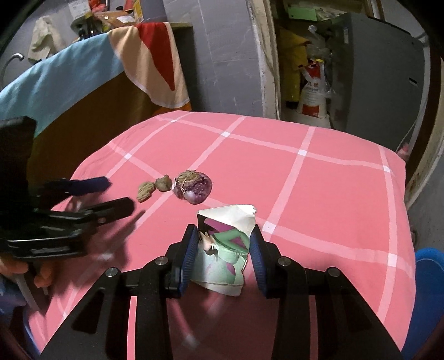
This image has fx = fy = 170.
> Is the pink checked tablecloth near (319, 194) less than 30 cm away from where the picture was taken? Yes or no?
Yes
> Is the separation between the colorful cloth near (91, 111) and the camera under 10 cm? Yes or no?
No
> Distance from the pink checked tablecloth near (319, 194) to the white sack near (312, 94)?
~135.6 cm
